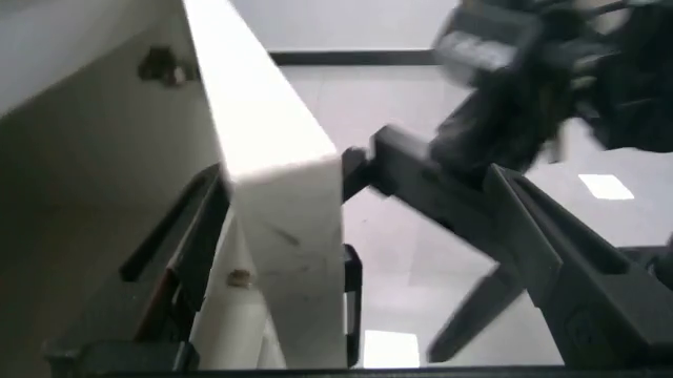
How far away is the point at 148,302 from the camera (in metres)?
0.068

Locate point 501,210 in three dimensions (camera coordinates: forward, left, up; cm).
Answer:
(11.2, -5.4, -0.6)

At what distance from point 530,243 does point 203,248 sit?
0.090m

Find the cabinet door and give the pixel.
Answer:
(263, 125)

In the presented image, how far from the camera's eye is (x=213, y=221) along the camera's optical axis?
103 millimetres

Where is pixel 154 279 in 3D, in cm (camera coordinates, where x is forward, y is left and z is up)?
(7.3, 3.9, -1.9)

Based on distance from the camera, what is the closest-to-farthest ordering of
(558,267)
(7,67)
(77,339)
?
(77,339)
(558,267)
(7,67)

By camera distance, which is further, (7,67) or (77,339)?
(7,67)

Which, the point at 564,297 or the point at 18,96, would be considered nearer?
the point at 564,297

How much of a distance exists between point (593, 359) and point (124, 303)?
0.099m

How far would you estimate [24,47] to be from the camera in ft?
0.626

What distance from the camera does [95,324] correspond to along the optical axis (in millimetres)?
64

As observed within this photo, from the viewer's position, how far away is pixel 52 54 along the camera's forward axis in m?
0.208

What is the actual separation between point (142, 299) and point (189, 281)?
1.6 cm

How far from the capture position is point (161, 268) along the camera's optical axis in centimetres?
7.6

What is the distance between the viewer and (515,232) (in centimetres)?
10.2

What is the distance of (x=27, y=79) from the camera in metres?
0.195
